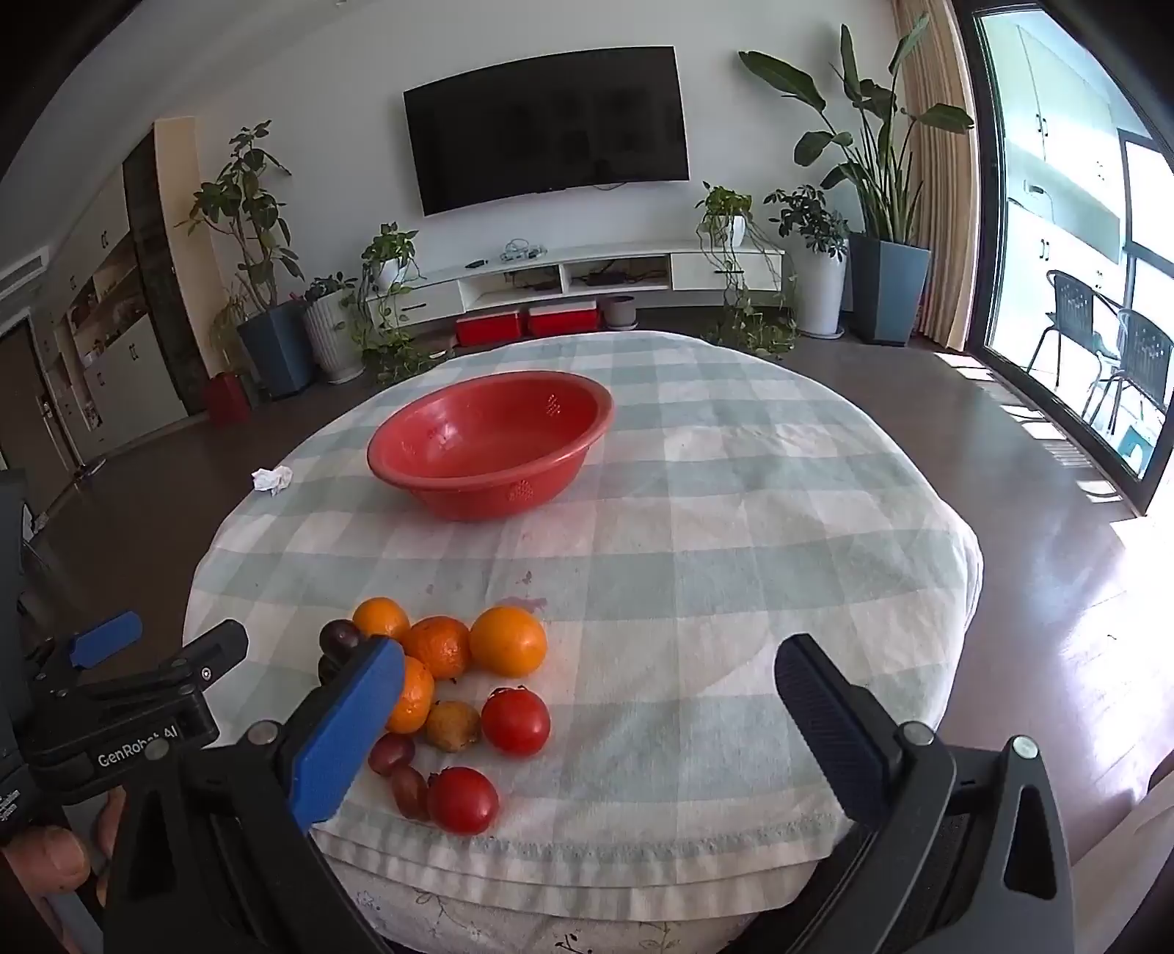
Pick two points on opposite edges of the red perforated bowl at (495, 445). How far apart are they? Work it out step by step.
Actual size ≈ 17.1 cm
Edges: (378, 477), (612, 415)
Apparent size = sqrt((612 - 378)^2 + (477 - 415)^2) = 242 px
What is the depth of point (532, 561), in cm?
29.8
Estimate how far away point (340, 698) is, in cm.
7.3
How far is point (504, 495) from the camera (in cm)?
29.0
